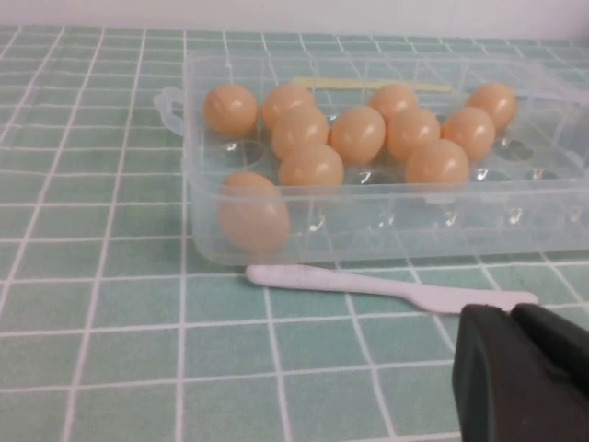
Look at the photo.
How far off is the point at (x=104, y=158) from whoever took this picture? Depth: 446 mm.
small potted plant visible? no
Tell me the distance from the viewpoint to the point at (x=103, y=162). Roughly 440 mm from the viewpoint.
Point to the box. (x=479, y=226)
